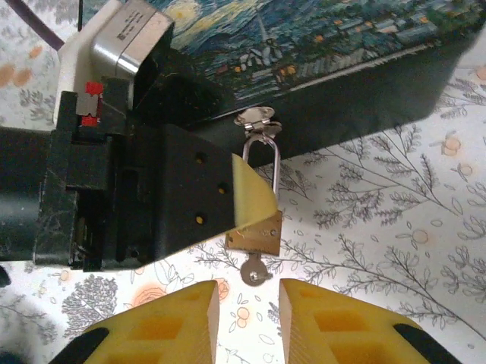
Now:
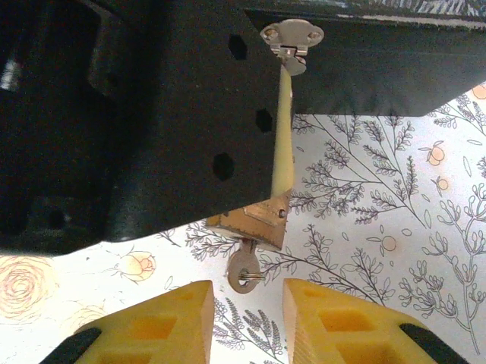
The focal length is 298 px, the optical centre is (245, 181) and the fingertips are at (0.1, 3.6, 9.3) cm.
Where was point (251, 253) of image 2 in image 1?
[258, 261]
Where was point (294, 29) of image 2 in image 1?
[252, 113]
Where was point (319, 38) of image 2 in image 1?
[271, 111]
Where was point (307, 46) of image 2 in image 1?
[268, 118]
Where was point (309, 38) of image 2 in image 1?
[265, 113]
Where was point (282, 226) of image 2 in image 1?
[277, 241]
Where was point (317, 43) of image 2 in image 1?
[273, 113]
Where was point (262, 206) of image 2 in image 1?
[253, 231]
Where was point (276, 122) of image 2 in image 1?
[233, 186]
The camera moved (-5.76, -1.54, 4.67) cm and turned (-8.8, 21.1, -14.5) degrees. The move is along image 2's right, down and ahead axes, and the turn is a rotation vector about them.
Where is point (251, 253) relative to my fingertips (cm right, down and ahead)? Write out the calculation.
In image 1: (258, 261)
Lens distortion: small
With the camera's turn undone = (258, 261) rotated by (8.8, -21.1, 14.5) degrees = (131, 203)
Shift in x = 131 - 251 = -120 px
Pixels from centre = 131 - 245 = -114 px
Depth = (focal length * move right - pixels from centre * move ahead) / shift = (298 * (-5.76) - (-114) * 4.67) / (-120) = (-1716.48 - (-532.38)) / (-120) = -1184.1 / (-120) = 9.9 cm
Right of the camera = (x - centre x) * depth / focal length = (251 - 245) * 9.9 / 298 = 0.2 cm
Down from the camera = (y - centre y) * depth / focal length = (253 - 181) * 9.9 / 298 = 2.4 cm
Offset = (right, down, depth) - fingertips = (0.2, 2.4, 9.9) - (0.1, 3.6, 9.3) = (0.1, -1.2, 0.6) cm
Would closing now pinch that exact spot? maybe
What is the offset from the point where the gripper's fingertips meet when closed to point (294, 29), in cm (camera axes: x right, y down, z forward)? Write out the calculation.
In image 1: (252, 113)
Lens distortion: small
With the camera's turn undone = (252, 113) rotated by (8.8, -21.1, 14.5) degrees = (162, 47)
Shift in x = 162 - 294 = -132 px
Pixels from centre = 162 - 245 = -83 px
Depth = (focal length * move right - pixels from centre * move ahead) / shift = (298 * (-5.76) - (-83) * 4.67) / (-132) = (-1716.48 - (-387.61)) / (-132) = -1328.87 / (-132) = 10.1 cm
Right of the camera = (x - centre x) * depth / focal length = (294 - 245) * 10.1 / 298 = 1.7 cm
Down from the camera = (y - centre y) * depth / focal length = (29 - 181) * 10.1 / 298 = -5.2 cm
Offset = (right, down, depth) - fingertips = (1.7, -5.2, 10.1) - (0.1, 3.6, 9.3) = (1.6, -8.8, 0.8) cm
Would closing now pinch that exact spot? no
